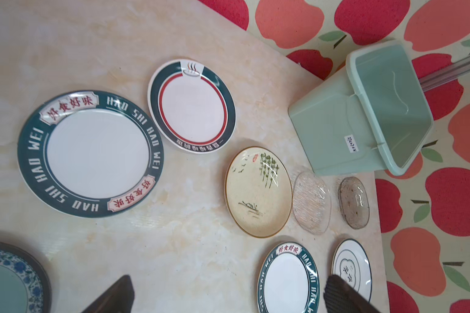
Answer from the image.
Q: I want a half-size crop that excludes the mint-green plastic bin at (362, 120). Which half do I discard, right or left? Format: JSON
A: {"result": "right"}
Q: If this photo were printed on thin paper, held up to a light and viewed from the back, on which side would the mint-green plastic bin at (362, 120) be: left or right? Format: JSON
A: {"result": "left"}
